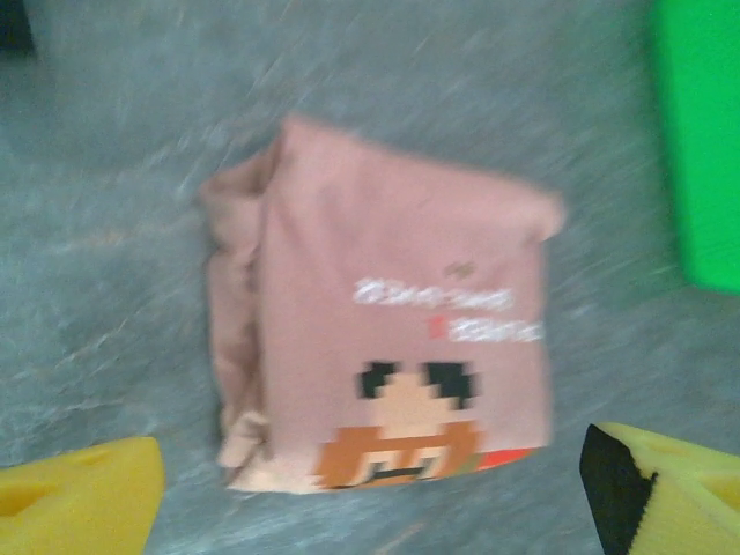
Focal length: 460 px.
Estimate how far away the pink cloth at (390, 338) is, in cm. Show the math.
Actual size: about 19.1 cm
Opposite edges: (378, 146), (400, 482)
Size in the image = sqrt((400 - 378)^2 + (482 - 146)^2) = 337 px
Distance = focal length * actual size / size in the image = 460 * 19.1 / 337 = 26.1 cm
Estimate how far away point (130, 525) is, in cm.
8.2
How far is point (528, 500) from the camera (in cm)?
36.9
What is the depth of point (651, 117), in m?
0.454
